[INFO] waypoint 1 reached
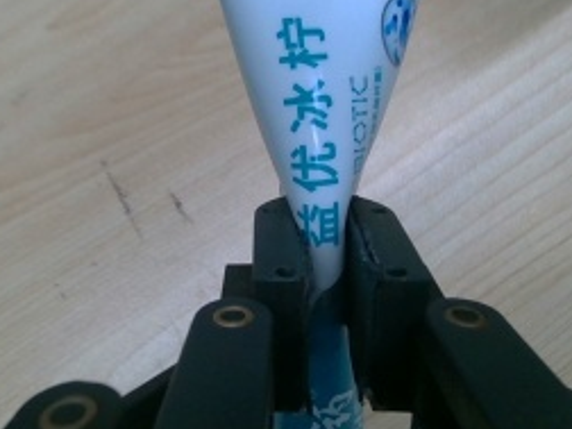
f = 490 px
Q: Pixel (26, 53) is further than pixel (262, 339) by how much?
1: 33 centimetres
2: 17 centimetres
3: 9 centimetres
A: 2
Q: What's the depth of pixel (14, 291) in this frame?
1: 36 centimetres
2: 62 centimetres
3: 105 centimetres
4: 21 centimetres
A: 4
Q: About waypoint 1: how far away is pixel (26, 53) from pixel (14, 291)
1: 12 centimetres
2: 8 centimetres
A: 1
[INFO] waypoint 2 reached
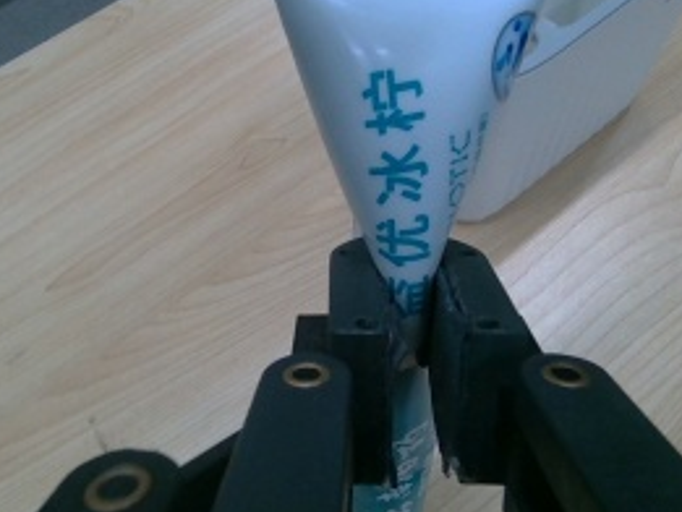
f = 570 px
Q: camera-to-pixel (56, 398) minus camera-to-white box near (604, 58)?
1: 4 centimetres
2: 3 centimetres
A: 1
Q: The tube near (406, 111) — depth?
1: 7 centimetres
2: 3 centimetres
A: 1
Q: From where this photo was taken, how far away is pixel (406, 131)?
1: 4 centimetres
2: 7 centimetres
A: 2
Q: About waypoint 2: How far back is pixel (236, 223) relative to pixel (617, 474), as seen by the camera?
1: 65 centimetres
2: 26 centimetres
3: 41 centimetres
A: 2
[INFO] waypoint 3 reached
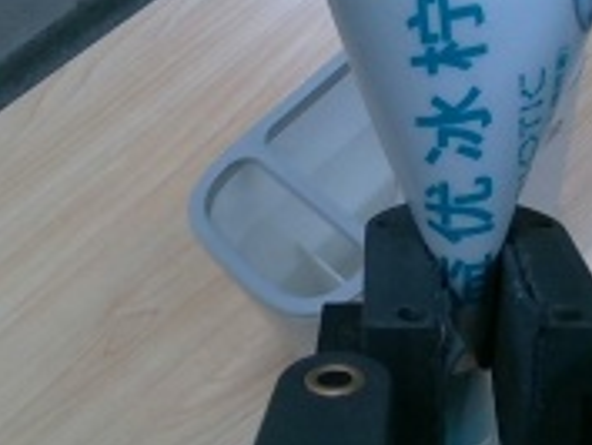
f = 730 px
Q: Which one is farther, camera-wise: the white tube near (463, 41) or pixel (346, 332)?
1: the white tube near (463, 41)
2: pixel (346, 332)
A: 2
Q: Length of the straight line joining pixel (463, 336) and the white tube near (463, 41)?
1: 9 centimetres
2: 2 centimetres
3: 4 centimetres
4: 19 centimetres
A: 3
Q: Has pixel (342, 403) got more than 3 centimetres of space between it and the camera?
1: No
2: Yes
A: 2
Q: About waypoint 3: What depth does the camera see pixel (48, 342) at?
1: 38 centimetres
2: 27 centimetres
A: 1
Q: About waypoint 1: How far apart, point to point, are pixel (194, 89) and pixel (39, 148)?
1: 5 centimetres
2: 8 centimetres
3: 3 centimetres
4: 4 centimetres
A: 2
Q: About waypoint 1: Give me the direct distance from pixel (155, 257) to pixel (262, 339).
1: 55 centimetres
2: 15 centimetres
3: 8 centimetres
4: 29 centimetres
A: 2
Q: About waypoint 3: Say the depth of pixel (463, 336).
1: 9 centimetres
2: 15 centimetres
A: 1
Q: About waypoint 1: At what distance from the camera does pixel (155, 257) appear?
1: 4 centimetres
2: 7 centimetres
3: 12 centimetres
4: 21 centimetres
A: 4
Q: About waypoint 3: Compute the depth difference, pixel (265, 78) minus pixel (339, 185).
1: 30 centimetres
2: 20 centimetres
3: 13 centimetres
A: 3
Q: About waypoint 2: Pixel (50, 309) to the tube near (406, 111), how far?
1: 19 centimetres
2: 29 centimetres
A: 2
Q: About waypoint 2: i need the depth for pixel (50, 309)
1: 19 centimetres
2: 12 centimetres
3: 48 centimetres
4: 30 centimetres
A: 4
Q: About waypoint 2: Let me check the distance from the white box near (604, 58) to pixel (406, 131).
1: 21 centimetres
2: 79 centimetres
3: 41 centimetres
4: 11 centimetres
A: 1
